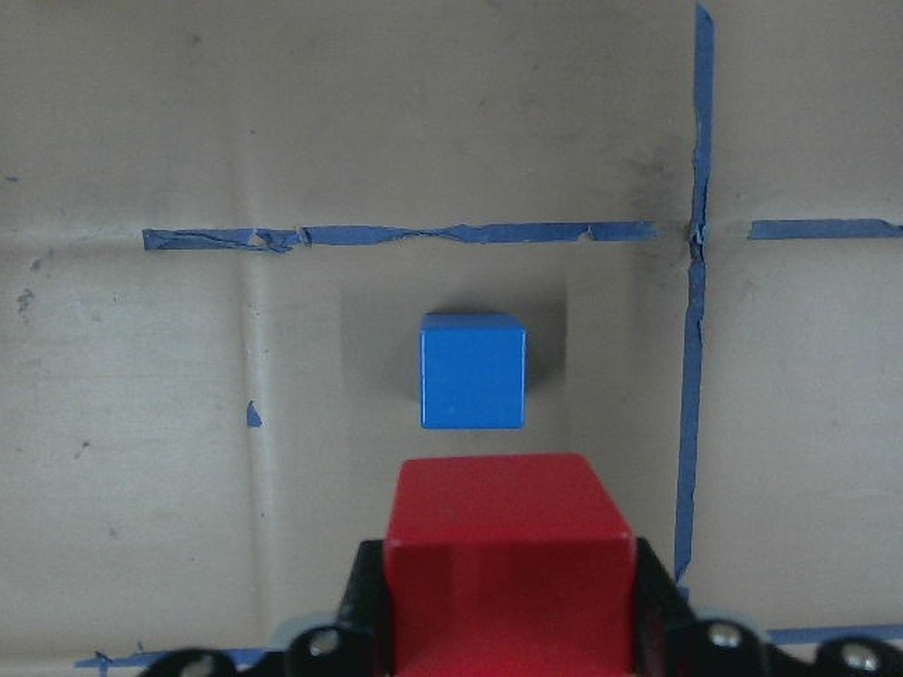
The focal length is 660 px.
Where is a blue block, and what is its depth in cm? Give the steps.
Position in the image: (471, 353)
Opposite edges: (473, 315), (473, 428)
Apparent size = 428 - 315 = 113 px
True size ≈ 5.6 cm
Depth = focal length × true size / apparent size = 660 × 5.6 / 113 = 32.7 cm
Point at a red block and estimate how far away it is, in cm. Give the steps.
Position in the image: (512, 549)
Opposite edges: (385, 565), (634, 565)
Apparent size = 634 - 385 = 249 px
True size ≈ 4.9 cm
Depth = focal length × true size / apparent size = 660 × 4.9 / 249 = 13.0 cm
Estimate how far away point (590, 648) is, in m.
0.13
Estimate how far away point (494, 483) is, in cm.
15.5
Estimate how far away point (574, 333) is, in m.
0.35
